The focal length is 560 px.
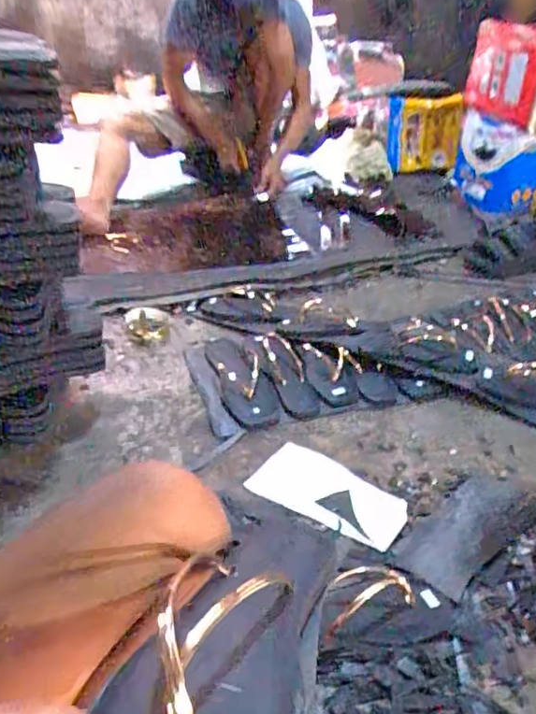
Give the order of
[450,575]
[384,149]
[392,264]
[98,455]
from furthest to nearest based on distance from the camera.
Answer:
1. [384,149]
2. [392,264]
3. [98,455]
4. [450,575]

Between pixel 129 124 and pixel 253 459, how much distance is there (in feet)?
4.463

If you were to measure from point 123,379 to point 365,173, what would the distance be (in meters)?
1.151

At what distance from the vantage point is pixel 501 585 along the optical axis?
0.687 m

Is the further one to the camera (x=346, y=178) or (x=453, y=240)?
(x=346, y=178)

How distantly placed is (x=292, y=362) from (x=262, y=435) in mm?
192

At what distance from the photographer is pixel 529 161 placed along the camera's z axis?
5.204 ft

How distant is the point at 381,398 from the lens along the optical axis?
3.304 ft

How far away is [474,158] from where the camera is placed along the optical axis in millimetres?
1669

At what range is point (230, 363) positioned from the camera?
1061mm

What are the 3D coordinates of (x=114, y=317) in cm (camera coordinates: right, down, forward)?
(-32.1, -7.9, 122.4)

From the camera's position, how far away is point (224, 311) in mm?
1267

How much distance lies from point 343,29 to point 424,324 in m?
1.240

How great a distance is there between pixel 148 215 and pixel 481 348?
1.130 meters

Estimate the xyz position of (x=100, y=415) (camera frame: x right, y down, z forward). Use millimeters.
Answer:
(-279, 100, 957)

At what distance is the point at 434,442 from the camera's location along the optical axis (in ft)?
3.044

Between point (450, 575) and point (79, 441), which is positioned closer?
point (450, 575)

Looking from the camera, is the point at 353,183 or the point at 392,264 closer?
the point at 392,264

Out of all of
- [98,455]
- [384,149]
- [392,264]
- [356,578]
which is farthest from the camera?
[384,149]

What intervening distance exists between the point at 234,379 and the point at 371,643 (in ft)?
1.791

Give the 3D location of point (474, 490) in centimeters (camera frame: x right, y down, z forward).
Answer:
(32.1, 20.8, 84.0)

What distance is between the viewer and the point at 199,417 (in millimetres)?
985

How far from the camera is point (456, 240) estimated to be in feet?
4.795
